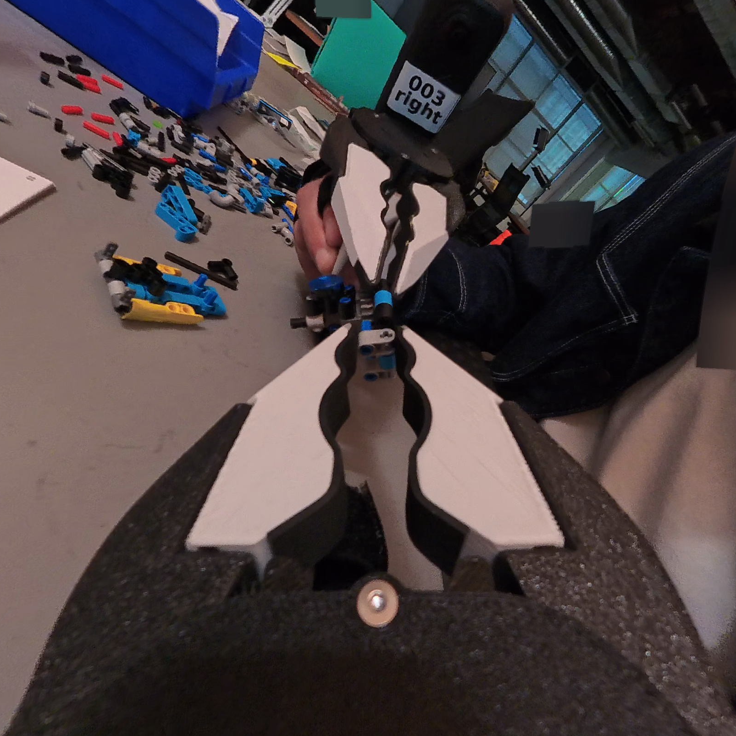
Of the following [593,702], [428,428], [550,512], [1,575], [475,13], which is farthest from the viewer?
[475,13]

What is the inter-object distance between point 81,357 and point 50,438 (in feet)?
0.139

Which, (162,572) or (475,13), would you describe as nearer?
(162,572)

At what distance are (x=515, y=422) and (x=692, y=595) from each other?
0.285 m

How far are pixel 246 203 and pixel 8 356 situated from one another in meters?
0.258

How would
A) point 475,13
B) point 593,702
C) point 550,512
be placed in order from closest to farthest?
point 593,702 < point 550,512 < point 475,13

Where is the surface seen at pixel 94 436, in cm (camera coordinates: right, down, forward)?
(-11.1, 2.8, 15.6)

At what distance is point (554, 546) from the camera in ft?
0.204

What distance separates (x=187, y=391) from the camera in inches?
7.69

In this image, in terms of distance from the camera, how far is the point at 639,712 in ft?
0.136

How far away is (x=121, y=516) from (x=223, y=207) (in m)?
0.277

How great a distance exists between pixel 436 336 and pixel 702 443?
0.236m

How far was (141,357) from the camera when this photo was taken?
192 millimetres

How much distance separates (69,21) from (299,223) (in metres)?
0.326

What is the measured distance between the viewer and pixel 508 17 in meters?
0.185

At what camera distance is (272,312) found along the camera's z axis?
0.919 feet

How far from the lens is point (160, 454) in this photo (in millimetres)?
167

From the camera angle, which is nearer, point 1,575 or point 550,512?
point 550,512

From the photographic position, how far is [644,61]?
3974 millimetres

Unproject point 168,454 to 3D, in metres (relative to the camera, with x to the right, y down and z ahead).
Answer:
(-0.088, 0.039, 0.170)

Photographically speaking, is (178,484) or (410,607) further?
(178,484)

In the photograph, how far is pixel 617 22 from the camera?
3760 millimetres

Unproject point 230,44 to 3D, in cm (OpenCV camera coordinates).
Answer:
(-18.2, -43.2, 49.5)
